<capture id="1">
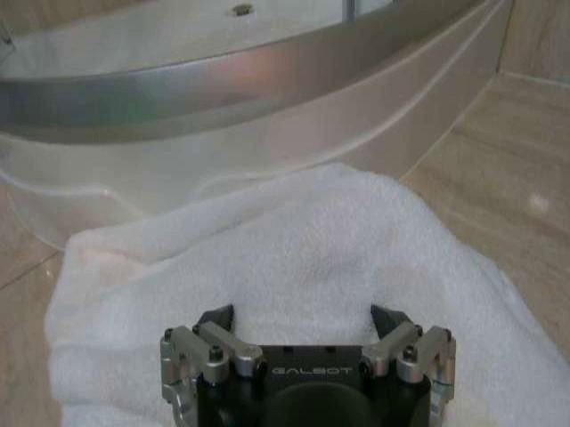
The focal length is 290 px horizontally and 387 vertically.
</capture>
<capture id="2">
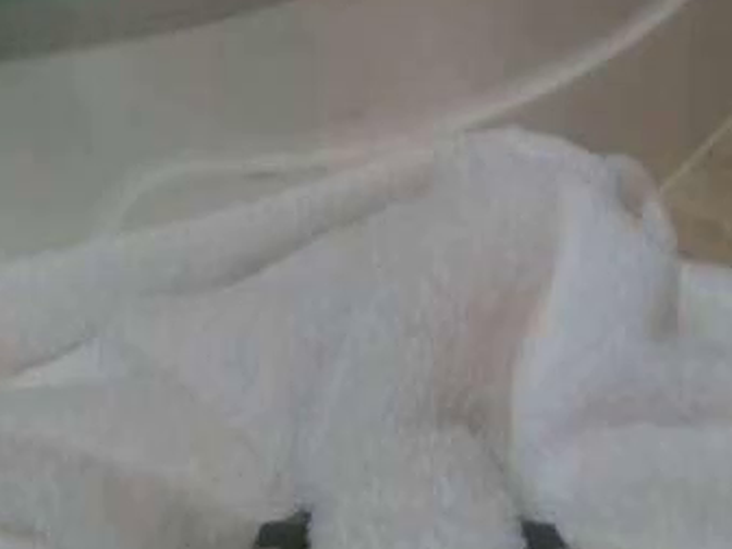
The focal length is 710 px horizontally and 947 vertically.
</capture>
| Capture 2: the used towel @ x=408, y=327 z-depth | 241 mm |
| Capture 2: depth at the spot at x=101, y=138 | 345 mm |
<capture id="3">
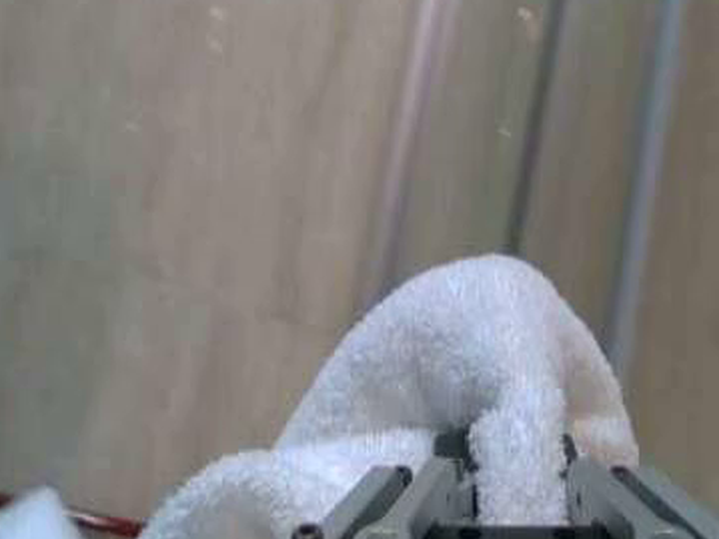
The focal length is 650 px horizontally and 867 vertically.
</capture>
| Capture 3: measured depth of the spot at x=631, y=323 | 951 mm |
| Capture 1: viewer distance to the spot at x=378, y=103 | 415 mm |
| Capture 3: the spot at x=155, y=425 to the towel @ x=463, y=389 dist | 655 mm |
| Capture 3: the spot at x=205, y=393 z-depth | 815 mm |
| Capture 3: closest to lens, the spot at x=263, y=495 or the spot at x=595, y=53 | the spot at x=263, y=495 |
